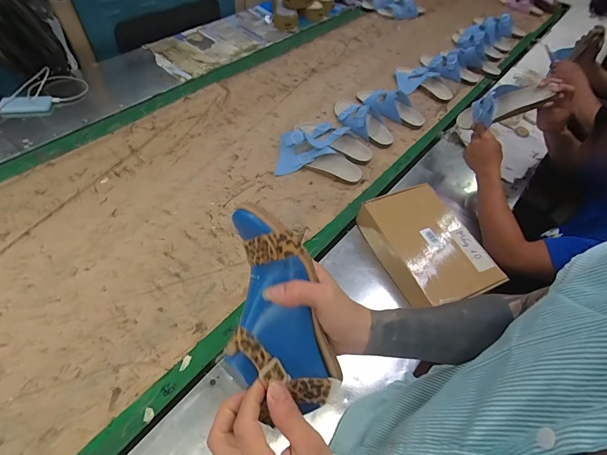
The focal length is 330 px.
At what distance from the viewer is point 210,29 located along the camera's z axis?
1.463 meters

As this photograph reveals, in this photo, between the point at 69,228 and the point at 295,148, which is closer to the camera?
the point at 69,228

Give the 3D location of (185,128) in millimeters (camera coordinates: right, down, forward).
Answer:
(-369, -311, 1014)

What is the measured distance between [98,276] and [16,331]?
0.160m

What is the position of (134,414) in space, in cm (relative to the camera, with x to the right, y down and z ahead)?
(-29.6, 32.6, 58.5)

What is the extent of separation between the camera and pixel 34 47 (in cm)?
97.1

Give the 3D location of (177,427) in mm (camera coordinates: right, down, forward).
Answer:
(-218, 347, 581)

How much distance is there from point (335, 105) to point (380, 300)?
2.317 feet

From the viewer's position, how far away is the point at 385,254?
0.808m

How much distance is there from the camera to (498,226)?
863 millimetres

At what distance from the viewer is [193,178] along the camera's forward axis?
885 millimetres

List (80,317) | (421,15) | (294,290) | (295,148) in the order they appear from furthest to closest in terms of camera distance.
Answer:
(421,15) > (295,148) > (80,317) > (294,290)

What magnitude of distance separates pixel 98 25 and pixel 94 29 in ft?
0.077

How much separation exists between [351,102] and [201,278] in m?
0.791

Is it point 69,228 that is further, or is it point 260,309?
point 69,228

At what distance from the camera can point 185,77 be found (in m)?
1.203

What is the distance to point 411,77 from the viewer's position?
1.308m

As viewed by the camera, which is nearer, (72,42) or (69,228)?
(69,228)

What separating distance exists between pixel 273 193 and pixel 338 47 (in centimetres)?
91.6

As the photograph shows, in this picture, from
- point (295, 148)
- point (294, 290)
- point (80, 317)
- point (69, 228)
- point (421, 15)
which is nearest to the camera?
point (294, 290)

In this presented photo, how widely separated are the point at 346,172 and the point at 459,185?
1.152 ft

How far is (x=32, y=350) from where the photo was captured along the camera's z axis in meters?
0.617

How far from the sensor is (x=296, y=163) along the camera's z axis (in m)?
0.937
